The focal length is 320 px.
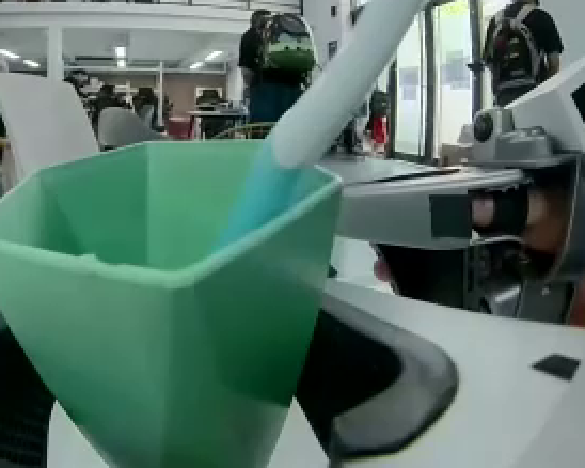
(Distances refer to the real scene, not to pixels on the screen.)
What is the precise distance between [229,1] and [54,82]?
5.540 m

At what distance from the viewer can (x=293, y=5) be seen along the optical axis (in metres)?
5.441

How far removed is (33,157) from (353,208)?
785 millimetres

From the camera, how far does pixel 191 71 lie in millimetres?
5560

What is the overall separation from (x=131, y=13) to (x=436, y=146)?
211.60 inches

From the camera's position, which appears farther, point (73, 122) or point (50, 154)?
point (73, 122)

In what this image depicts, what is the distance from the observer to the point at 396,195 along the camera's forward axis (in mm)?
164

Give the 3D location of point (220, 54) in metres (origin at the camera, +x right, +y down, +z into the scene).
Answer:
(-1.235, -3.487, 5.605)

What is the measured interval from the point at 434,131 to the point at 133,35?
526.3cm

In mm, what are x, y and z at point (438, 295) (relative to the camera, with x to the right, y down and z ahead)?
(89, 40, 212)

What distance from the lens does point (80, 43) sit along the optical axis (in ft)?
14.014

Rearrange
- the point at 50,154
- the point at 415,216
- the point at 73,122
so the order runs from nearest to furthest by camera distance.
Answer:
the point at 415,216 → the point at 50,154 → the point at 73,122

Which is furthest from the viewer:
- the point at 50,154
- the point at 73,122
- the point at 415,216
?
the point at 73,122

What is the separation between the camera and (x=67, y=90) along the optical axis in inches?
32.17

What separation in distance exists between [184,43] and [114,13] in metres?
1.500

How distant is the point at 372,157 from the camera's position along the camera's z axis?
5435 millimetres

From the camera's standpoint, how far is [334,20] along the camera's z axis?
202.21 inches

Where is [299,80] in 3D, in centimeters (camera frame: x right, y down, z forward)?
(9.2, -94.0, 192.6)

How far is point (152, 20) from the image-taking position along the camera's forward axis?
169.80 inches

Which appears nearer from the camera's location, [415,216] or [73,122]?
[415,216]

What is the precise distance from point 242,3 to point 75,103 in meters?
5.562

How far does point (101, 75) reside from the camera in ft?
16.508
